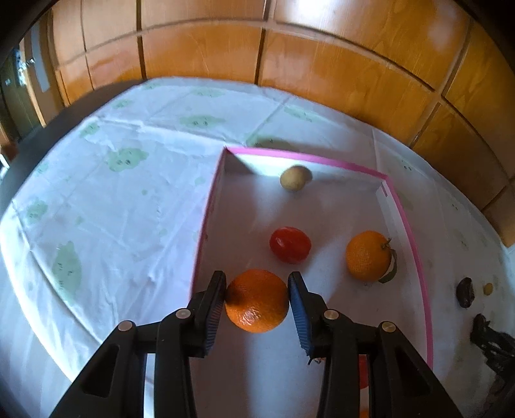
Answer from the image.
If a vertical line swept across the image from right to left, which would it hit last: the stem @ [386, 244] or the small tan round fruit @ [293, 177]?

the small tan round fruit

If the stem @ [386, 244] were nudged slightly to the right from the camera's view, would the stem @ [386, 244] and the red tomato @ [290, 244] end up closer together or further apart?

further apart

